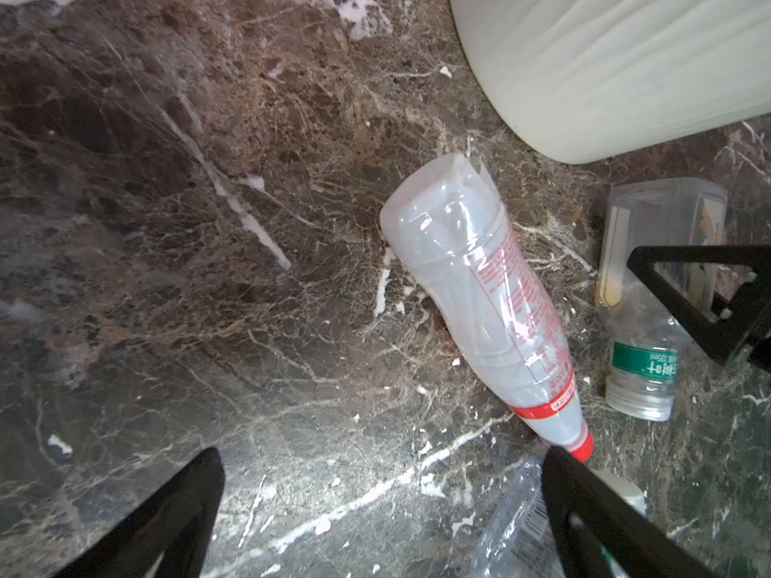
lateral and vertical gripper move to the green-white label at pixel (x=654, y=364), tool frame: right by 19.4 centimetres, down by 6.5 centimetres
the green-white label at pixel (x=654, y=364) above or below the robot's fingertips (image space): above
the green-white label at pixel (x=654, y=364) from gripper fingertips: 23.6 centimetres
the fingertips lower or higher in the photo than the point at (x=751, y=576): higher
